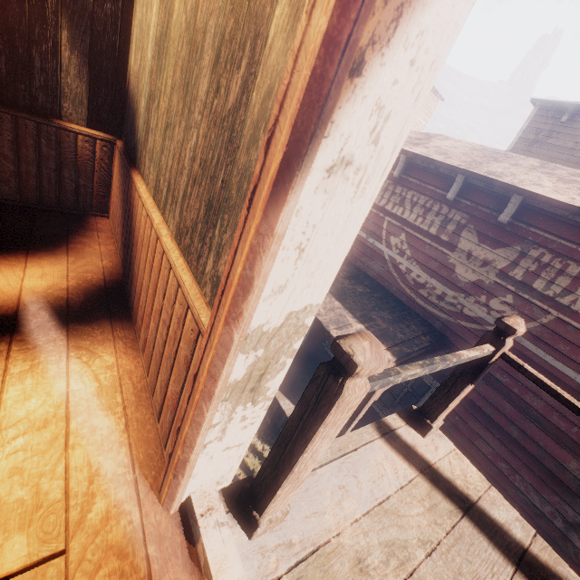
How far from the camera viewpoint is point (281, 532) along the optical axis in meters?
1.45

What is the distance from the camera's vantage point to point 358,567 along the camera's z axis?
1.44m

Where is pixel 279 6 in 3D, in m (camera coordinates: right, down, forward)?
(-0.03, -0.75, 0.77)

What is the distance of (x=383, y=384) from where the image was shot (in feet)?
3.98

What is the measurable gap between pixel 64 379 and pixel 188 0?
199 cm

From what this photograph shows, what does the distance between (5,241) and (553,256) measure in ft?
22.7

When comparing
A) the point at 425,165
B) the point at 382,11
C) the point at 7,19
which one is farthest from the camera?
the point at 425,165

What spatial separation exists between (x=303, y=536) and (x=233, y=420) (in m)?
0.90

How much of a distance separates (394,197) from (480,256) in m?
2.42

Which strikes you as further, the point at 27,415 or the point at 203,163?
the point at 27,415

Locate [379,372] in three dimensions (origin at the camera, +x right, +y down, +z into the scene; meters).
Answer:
(0.30, 0.28, 0.98)

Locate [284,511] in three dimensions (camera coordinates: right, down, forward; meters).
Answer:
(-0.03, 1.07, 1.40)

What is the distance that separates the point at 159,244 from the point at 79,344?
2.80 feet

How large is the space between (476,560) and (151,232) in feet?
8.80

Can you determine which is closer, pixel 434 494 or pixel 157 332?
pixel 157 332

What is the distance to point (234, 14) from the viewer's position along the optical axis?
3.21 ft

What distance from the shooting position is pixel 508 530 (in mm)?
1939

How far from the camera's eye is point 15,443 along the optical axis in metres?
1.25

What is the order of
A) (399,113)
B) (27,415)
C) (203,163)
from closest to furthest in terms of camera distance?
(399,113)
(203,163)
(27,415)

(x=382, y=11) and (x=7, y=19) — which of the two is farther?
(x=7, y=19)

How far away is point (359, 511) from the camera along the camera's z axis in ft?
5.51

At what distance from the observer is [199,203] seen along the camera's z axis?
3.93 feet

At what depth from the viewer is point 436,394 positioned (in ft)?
7.60
